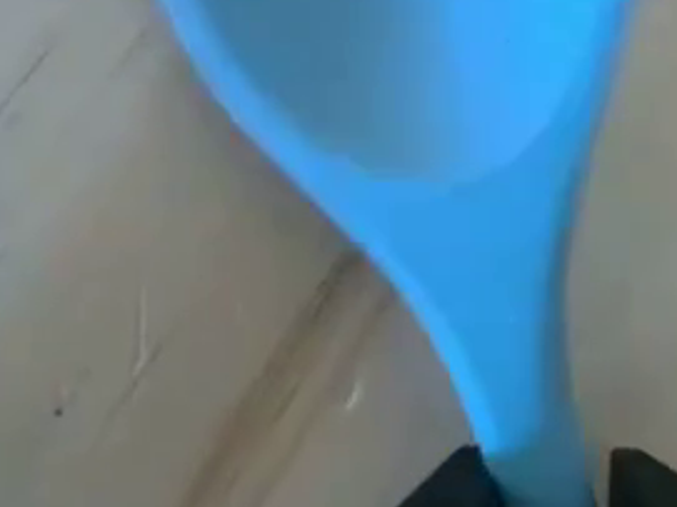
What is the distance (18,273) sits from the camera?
0.290ft

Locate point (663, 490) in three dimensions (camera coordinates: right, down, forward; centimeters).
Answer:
(3.5, 2.5, 8.0)

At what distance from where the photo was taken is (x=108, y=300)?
8.9 cm

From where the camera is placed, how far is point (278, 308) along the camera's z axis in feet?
0.293

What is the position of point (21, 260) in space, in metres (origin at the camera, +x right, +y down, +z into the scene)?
(-0.031, 0.001, 0.089)

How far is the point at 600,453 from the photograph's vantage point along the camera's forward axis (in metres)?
0.090

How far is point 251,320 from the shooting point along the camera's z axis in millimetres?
89

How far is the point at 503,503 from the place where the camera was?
8.8cm

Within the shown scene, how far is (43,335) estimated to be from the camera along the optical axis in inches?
3.49

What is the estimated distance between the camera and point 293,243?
3.53 inches

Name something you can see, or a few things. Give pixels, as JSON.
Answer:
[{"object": "blue spoon", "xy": [420, 58]}]
